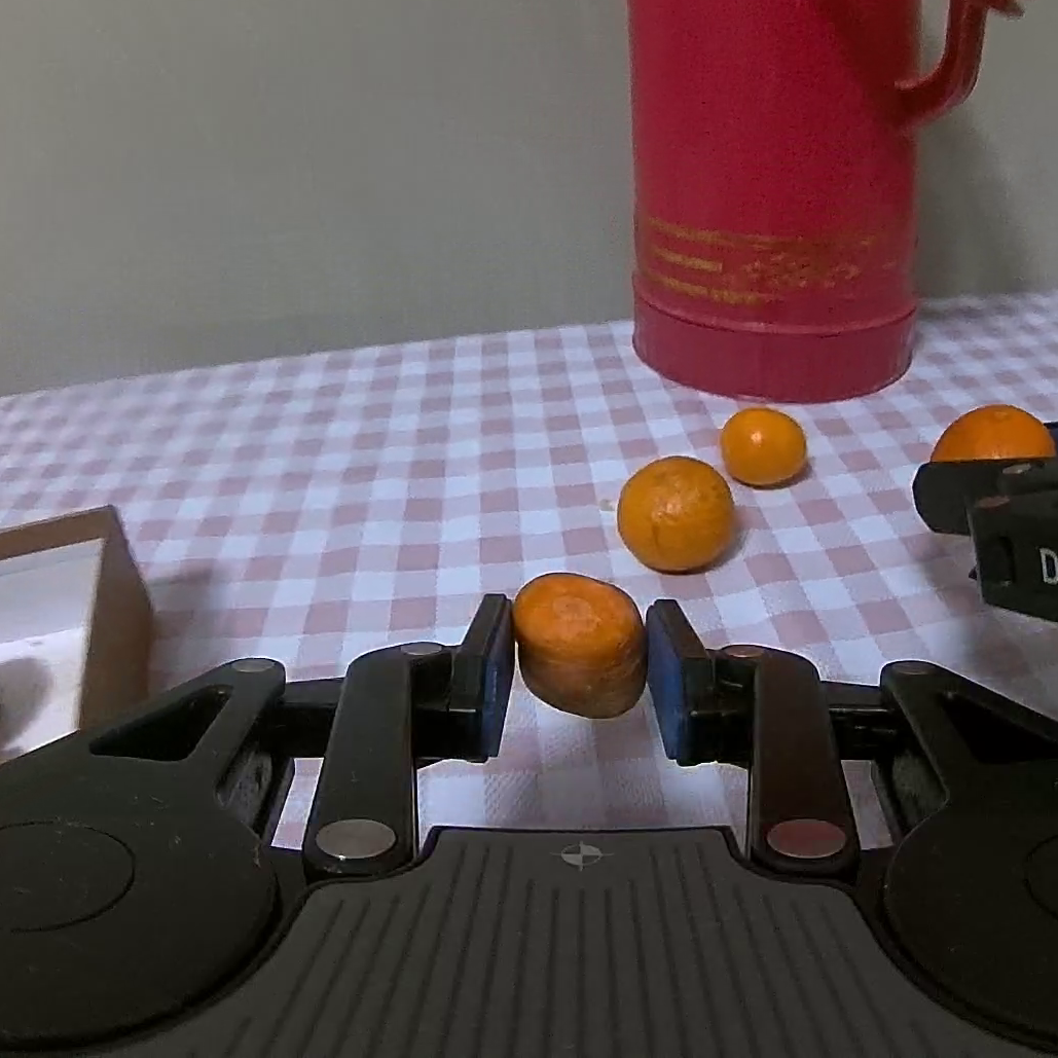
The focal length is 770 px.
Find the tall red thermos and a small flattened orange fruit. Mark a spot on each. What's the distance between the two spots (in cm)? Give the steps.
Tall red thermos: at (773, 132), depth ≈ 29.9 cm
Small flattened orange fruit: at (579, 658), depth ≈ 13.6 cm
Difference across the image ≈ 18.5 cm
Depth difference = 29.9 - 13.6 = 16.3 cm
Straight-line distance = sqrt(difference across the image^2 + depth difference^2) = sqrt(18.5^2 + 16.3^2) = 24.7 cm
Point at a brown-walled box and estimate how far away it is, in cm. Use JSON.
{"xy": [114, 605], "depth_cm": 19.5}
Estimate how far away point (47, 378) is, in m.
0.467
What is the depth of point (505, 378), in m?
0.390
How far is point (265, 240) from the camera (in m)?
0.444
